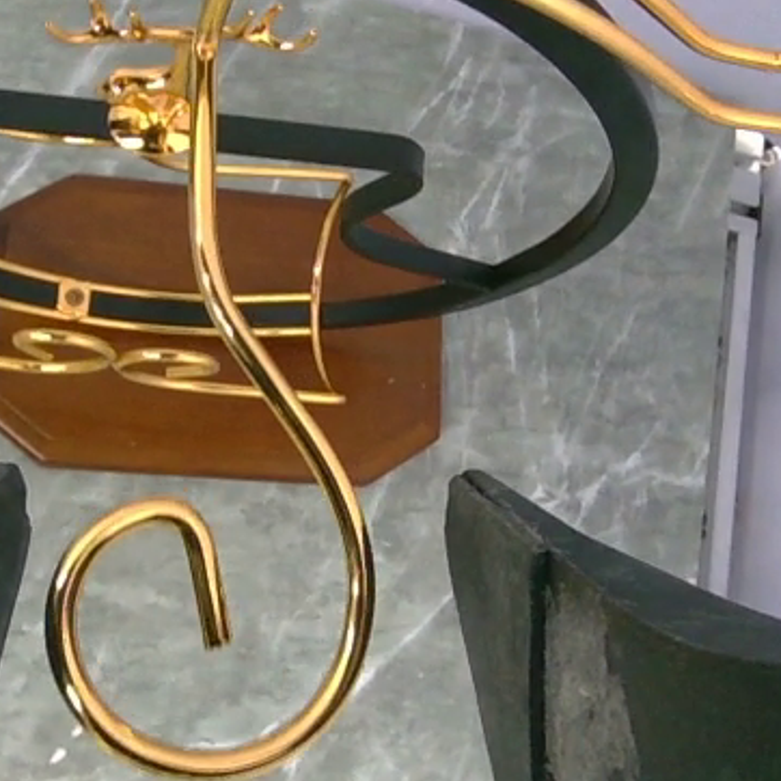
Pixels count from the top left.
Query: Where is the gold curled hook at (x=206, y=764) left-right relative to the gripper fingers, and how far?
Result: Left 0.6 cm.
